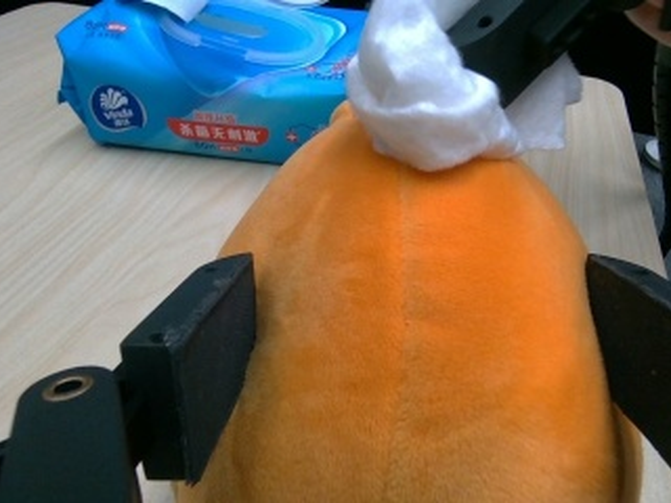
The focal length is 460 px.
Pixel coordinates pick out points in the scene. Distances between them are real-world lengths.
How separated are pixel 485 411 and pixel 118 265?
0.21 meters

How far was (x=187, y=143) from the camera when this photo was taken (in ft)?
0.94

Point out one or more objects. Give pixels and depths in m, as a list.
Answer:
- wipe [420,95]: 0.083 m
- toy [416,336]: 0.072 m

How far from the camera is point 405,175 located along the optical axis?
3.24 inches

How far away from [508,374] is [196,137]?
254 mm

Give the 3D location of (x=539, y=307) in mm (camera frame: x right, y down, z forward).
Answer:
(35, 9, 74)

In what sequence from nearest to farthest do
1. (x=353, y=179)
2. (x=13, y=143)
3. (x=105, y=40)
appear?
1. (x=353, y=179)
2. (x=105, y=40)
3. (x=13, y=143)

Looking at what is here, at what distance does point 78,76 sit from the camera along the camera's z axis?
275 millimetres

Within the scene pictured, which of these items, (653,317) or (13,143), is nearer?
(653,317)

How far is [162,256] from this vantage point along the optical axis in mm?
238

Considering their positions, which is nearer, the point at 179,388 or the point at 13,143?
the point at 179,388

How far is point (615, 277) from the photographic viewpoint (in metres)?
0.08

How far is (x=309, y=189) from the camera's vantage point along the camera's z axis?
3.64 inches

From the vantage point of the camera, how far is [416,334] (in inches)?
2.84

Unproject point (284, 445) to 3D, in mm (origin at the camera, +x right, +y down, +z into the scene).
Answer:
(-8, 32, 76)

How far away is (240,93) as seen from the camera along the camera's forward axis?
255mm

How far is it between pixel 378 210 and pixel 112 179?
252mm

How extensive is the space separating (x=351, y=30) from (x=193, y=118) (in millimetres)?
122
